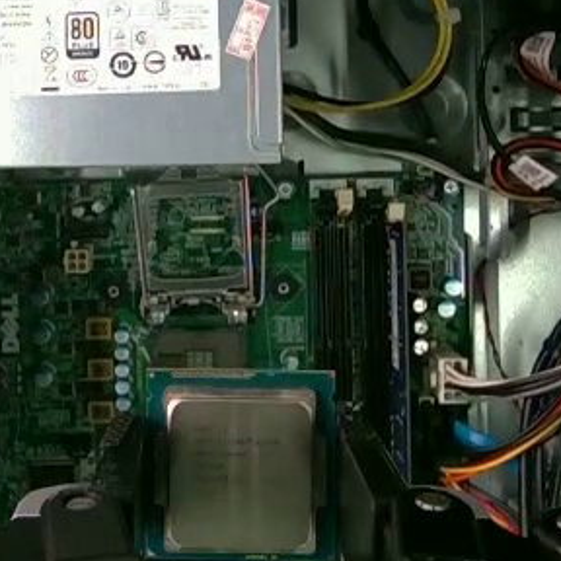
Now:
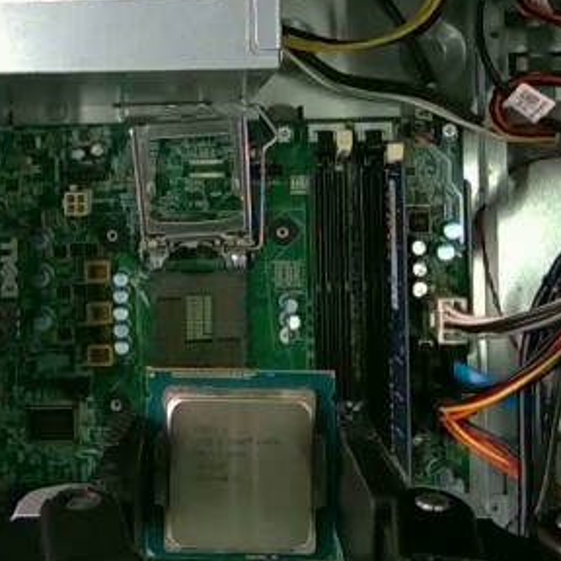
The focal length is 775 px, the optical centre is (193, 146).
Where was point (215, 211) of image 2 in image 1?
[216, 267]
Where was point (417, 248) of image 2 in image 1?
[418, 306]
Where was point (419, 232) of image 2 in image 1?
[420, 290]
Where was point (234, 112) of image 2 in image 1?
[235, 172]
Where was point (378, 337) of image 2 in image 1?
[380, 393]
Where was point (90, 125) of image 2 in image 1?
[91, 180]
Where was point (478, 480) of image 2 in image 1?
hidden
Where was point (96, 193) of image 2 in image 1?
[97, 249]
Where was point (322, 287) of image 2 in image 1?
[323, 343]
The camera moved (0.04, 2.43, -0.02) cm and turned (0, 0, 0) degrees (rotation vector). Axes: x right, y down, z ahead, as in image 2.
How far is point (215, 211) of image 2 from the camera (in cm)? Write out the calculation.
Match in image 1: (216, 267)
Lens distortion: small
Without the rotation = (216, 267) rotated by (0, 0, 0) degrees = (216, 267)
Parallax in y = 267 - 211 = 56 px
Pixels from centre = 267 - 146 = 121 px
Depth = (focal length * move down - pixels from centre * move ahead) / parallax = (775 * 2.43 - 121 * (-0.02)) / 56 = (1883.25 - (-2.42)) / 56 = 1885.67 / 56 = 33.7 cm
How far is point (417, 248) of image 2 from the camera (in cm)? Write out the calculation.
Match in image 1: (418, 306)
Lens distortion: small
Without the rotation = (418, 306) rotated by (0, 0, 0) degrees = (418, 306)
Parallax in y = 306 - 248 = 58 px
Pixels from centre = 306 - 146 = 160 px
Depth = (focal length * move down - pixels from centre * move ahead) / parallax = (775 * 2.43 - 160 * (-0.02)) / 58 = (1883.25 - (-3.2)) / 58 = 1886.45 / 58 = 32.5 cm
